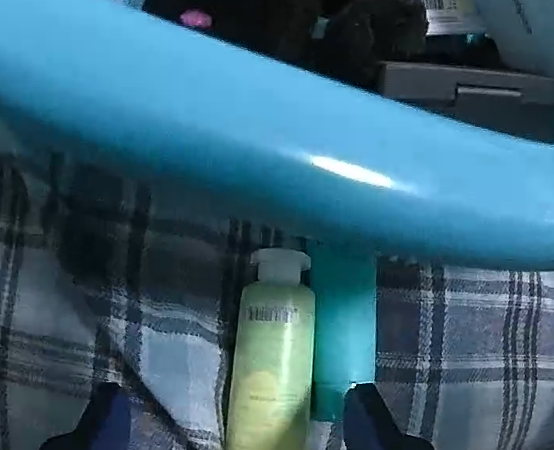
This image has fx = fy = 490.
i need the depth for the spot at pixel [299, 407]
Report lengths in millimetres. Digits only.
112
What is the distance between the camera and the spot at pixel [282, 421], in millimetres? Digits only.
111
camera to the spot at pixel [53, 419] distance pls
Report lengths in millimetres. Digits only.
104
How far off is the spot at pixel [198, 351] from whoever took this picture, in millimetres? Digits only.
116
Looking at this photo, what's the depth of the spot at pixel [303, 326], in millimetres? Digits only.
117
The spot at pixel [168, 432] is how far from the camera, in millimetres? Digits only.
108
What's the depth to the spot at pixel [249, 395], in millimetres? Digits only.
112
